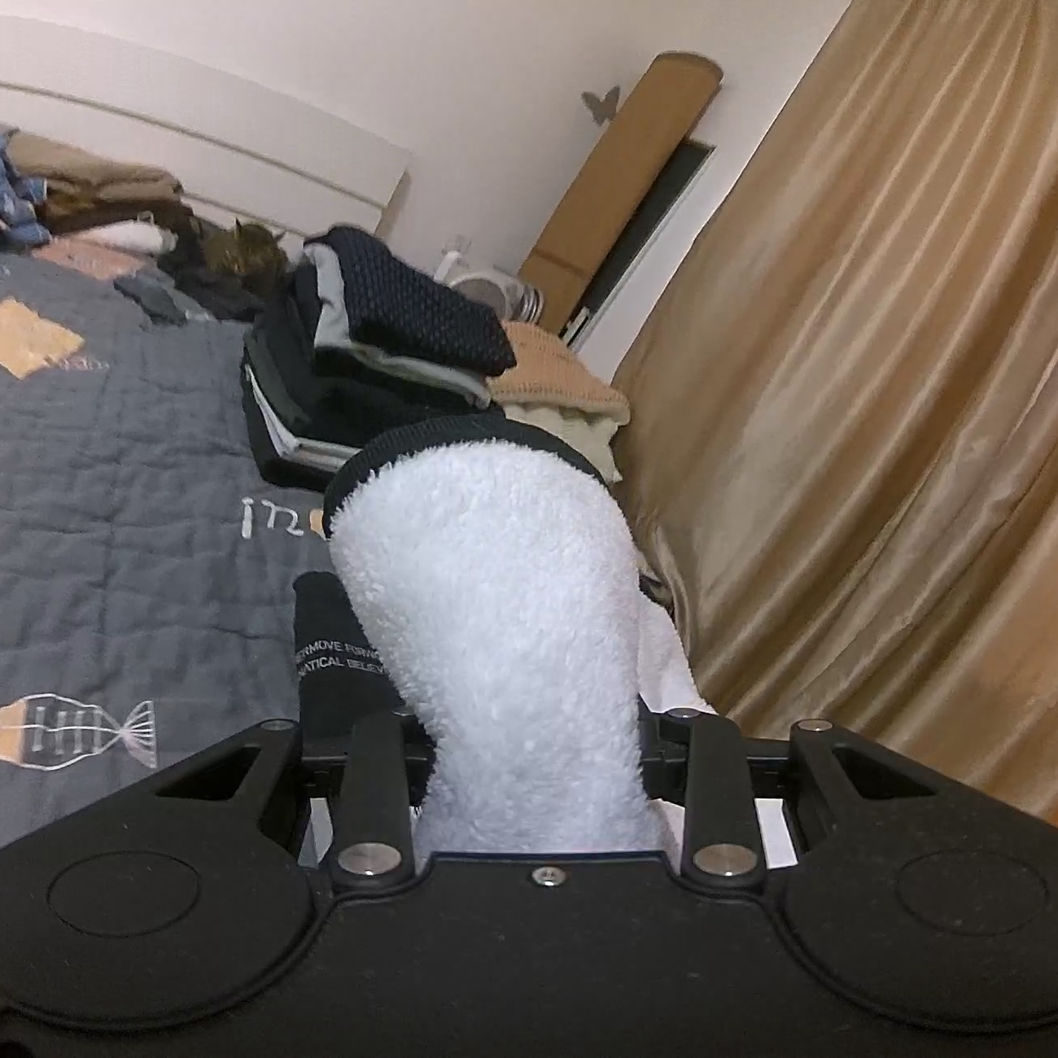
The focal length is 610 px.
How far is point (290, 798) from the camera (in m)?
0.079
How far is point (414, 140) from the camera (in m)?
1.429
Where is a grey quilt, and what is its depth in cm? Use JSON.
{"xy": [91, 560], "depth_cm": 36.8}
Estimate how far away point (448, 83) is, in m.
1.365
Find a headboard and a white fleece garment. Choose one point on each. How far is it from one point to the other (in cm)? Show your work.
Headboard: pixel (249, 152), depth ≈ 119.5 cm
White fleece garment: pixel (484, 563), depth ≈ 9.9 cm
Offset across the image ≈ 125.7 cm
Depth offset = 119.5 − 9.9 = 109.6 cm
Distance = √(offset across the image² + depth offset²) = √(125.7² + 109.6²) = 166.8 cm
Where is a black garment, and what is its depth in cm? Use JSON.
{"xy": [399, 310], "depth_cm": 62.4}
